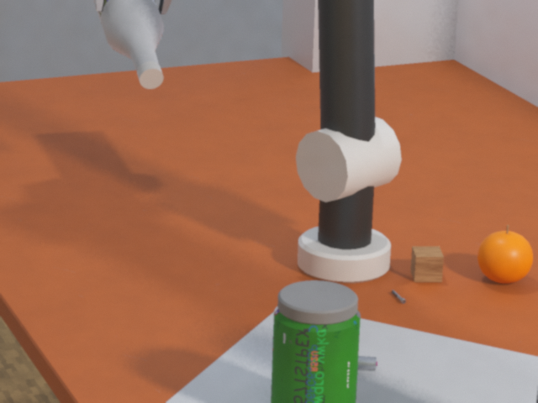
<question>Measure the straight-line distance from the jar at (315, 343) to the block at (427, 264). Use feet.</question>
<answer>1.5</answer>
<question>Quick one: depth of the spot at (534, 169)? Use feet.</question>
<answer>8.6</answer>
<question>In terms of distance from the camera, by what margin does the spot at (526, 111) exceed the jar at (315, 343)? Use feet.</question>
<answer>3.5</answer>
